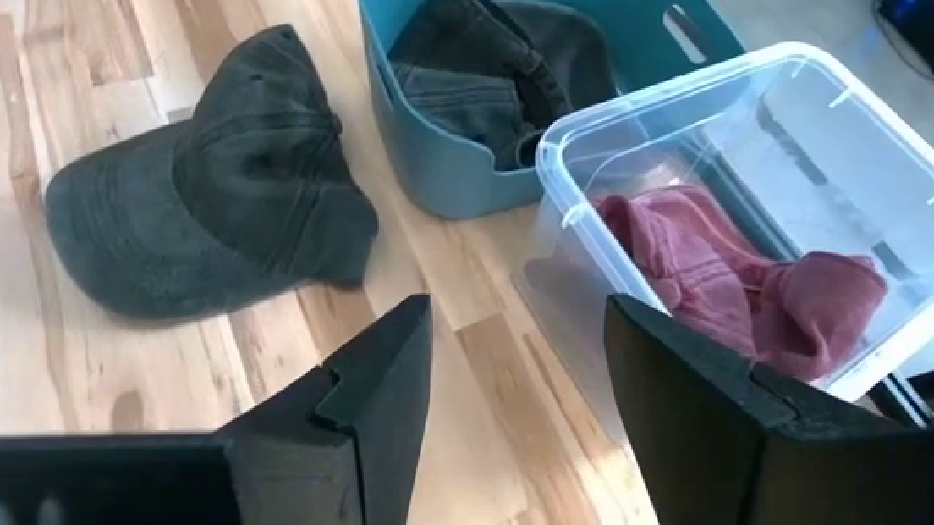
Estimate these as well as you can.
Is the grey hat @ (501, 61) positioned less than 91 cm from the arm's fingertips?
yes
